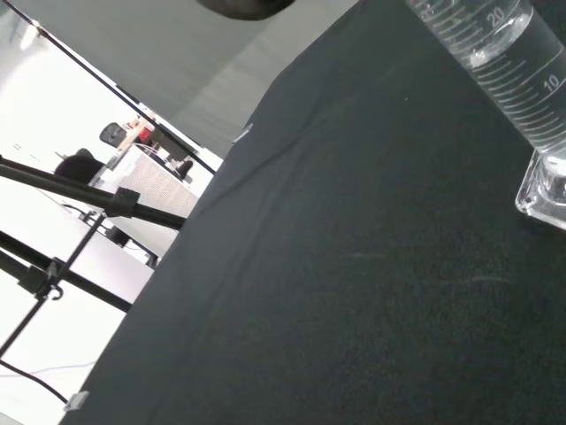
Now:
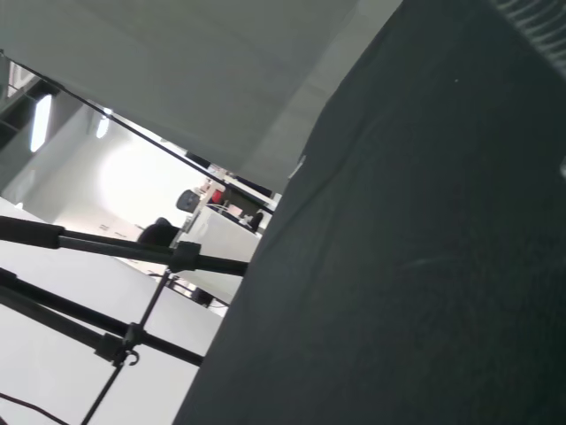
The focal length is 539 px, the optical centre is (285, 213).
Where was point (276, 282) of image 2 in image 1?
[216, 244]
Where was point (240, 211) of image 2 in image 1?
[167, 154]
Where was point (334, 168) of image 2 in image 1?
[283, 146]
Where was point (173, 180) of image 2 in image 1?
[100, 110]
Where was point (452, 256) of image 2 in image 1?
[383, 256]
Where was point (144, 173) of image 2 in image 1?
[69, 98]
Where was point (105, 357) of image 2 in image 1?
[28, 288]
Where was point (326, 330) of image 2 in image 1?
[265, 298]
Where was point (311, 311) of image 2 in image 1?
[252, 278]
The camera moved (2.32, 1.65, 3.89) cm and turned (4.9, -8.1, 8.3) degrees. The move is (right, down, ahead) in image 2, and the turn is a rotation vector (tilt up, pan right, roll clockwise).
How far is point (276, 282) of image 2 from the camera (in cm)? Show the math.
In image 1: (216, 244)
Lens distortion: small
With the camera's turn undone = (216, 244) rotated by (-4.9, 8.1, -8.3) degrees = (301, 294)
Disparity in x = 301 − 276 = 25 px
Pixels from centre = 301 − 285 = 16 px
Depth = (focal length × move right − pixels from centre × move ahead) ÷ disparity = (539 × 2.32 − 16 × 3.89) ÷ 25 = (1250.48 − 62.24) ÷ 25 = 1188.24 ÷ 25 = 47.5 cm
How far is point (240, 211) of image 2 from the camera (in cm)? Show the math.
In image 1: (167, 154)
Lens distortion: small
With the camera's turn undone = (167, 154) rotated by (-4.9, 8.1, -8.3) degrees = (241, 213)
Disparity in y = 213 − 211 = 2 px, too small to triangulate
Estimated depth ≈ 582.0 cm
